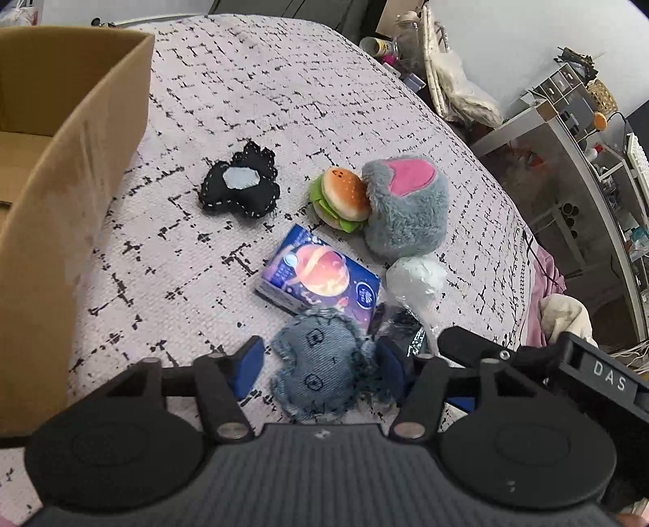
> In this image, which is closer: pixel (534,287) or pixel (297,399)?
Pixel (297,399)
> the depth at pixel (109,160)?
0.119 m
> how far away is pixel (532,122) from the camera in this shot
0.475 m
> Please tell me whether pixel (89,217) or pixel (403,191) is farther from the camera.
Pixel (403,191)
